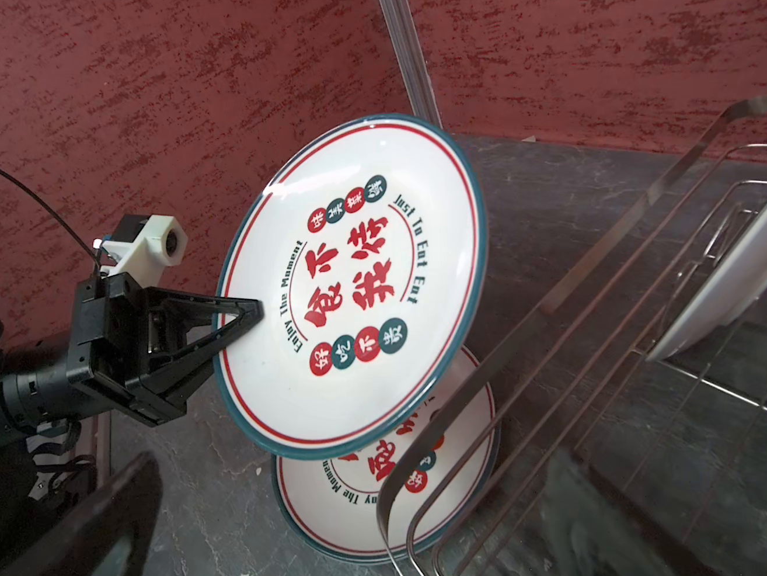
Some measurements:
1. how much distance between gripper fingers and the plate at (356, 254)
Answer in centimetres. A rough figure will do.
16 cm.
